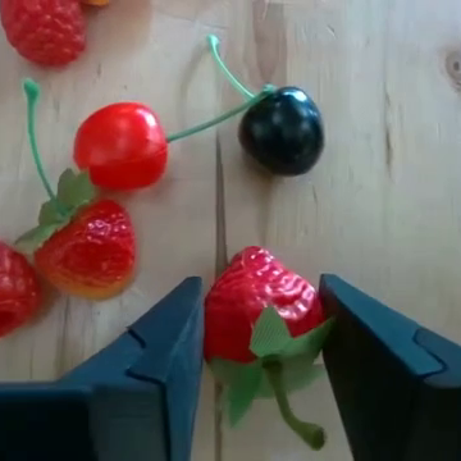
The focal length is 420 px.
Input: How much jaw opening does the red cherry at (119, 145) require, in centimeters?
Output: Width-wise, the red cherry at (119, 145) comes in at 2.4 centimeters.
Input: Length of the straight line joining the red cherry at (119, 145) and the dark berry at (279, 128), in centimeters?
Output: The actual distance between the red cherry at (119, 145) and the dark berry at (279, 128) is close to 4.2 centimeters.
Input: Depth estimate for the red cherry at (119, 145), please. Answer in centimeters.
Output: Looking through the camera, the red cherry at (119, 145) is about 10.6 centimeters away.
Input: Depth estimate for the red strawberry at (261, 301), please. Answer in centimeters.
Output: The red strawberry at (261, 301) sits 9.8 centimeters from the camera.
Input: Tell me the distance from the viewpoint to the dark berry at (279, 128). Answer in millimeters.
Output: The z-distance from the camera to the dark berry at (279, 128) is 113 millimeters.
